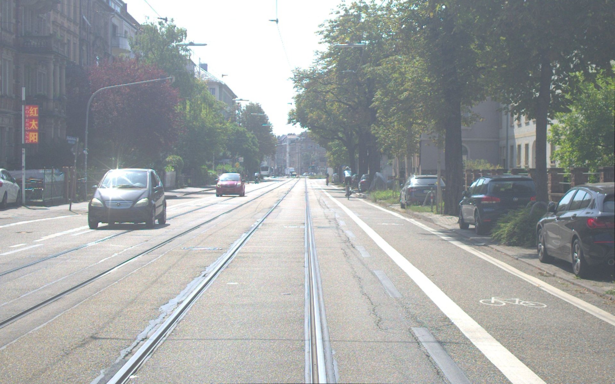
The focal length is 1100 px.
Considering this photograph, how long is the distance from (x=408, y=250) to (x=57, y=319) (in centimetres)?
1139

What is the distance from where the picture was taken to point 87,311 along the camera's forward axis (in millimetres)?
11828

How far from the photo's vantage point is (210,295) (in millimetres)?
13433

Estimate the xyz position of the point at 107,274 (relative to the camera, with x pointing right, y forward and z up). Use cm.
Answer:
(-288, 1598, -125)

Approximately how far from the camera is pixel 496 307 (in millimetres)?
13068

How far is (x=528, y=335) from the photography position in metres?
10.9

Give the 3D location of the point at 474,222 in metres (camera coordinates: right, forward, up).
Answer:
(4.59, 29.75, -0.93)

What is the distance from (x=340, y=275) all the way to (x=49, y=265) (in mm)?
4723

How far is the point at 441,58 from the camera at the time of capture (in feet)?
115

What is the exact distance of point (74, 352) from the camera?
9250 mm

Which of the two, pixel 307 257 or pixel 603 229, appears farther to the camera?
pixel 307 257

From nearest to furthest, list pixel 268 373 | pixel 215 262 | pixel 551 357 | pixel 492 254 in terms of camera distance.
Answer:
pixel 268 373 < pixel 551 357 < pixel 215 262 < pixel 492 254

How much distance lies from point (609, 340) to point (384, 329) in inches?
87.6

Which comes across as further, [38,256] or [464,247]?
[464,247]

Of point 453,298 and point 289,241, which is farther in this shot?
point 289,241

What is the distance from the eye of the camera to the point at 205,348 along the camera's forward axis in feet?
31.3

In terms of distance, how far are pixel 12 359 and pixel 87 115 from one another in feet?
204

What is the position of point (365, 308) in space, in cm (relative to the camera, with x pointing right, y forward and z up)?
(68, 1241, -136)

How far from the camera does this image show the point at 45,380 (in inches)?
316

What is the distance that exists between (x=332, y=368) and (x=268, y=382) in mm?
712

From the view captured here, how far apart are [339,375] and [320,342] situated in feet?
5.76

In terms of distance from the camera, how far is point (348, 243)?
76.1 ft

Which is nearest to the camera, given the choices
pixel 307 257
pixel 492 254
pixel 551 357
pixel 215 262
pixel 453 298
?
pixel 551 357
